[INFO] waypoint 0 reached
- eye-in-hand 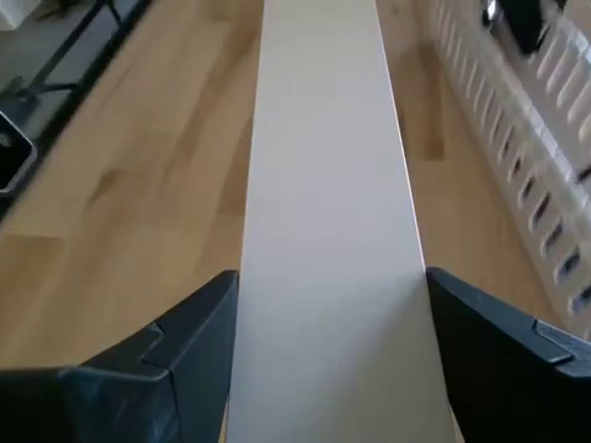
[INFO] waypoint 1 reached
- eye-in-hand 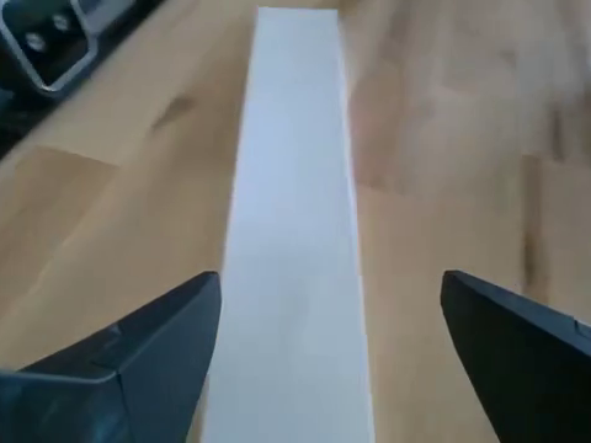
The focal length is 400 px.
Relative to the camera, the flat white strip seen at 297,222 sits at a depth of 159 mm.
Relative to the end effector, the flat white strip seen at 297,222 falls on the left.
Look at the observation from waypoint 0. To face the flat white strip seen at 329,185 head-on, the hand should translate 2 mm to the left and 26 mm up.
